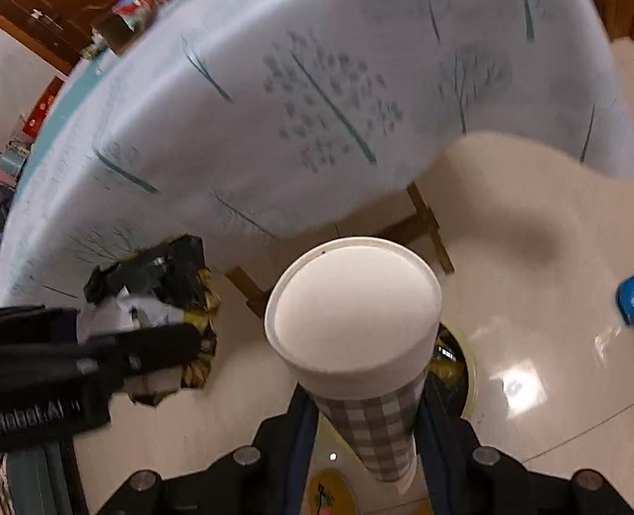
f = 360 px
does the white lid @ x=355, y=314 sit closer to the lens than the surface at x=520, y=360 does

Yes.

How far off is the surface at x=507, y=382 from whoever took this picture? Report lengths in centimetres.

57.6 centimetres.

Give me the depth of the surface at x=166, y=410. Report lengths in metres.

0.960 metres.

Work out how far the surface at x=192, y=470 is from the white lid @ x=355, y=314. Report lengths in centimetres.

103.8 centimetres.

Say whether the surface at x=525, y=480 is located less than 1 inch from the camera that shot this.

No.

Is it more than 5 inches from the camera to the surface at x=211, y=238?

Yes.

